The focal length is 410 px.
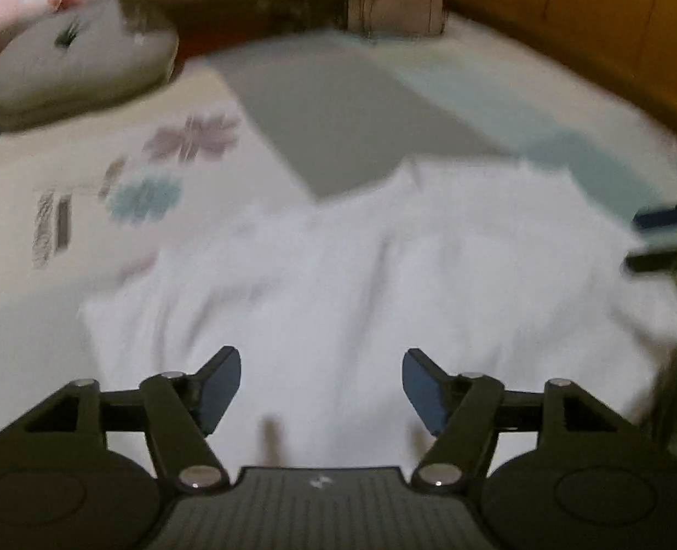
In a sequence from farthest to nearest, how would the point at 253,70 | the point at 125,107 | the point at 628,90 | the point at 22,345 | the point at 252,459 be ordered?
the point at 628,90 > the point at 253,70 > the point at 125,107 > the point at 22,345 > the point at 252,459

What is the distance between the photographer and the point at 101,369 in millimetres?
221

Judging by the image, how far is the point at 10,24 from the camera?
1.470 ft

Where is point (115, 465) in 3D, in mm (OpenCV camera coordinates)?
(-38, 34, 58)

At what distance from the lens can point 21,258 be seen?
271 mm

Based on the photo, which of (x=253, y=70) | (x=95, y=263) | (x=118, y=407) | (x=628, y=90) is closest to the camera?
(x=118, y=407)

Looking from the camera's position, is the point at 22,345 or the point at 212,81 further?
the point at 212,81

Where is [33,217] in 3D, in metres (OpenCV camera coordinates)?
(-0.286, -0.051, 0.305)

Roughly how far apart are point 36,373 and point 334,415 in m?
0.193

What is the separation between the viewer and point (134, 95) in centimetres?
47.3

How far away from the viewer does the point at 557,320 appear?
25.6 cm

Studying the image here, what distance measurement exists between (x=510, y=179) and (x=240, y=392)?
31.1cm

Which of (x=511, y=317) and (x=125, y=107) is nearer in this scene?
(x=511, y=317)

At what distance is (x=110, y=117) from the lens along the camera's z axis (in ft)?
1.440

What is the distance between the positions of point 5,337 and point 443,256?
325 millimetres

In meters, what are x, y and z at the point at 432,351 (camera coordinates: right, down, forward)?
(0.055, 0.045, 0.233)

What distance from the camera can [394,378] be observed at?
22.1 centimetres

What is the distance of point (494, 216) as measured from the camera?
0.323 meters

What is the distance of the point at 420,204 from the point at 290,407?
207 millimetres

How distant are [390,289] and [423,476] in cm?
20.2

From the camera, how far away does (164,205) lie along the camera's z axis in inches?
13.03

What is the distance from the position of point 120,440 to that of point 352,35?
75.8 cm

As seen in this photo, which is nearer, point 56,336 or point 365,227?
point 56,336
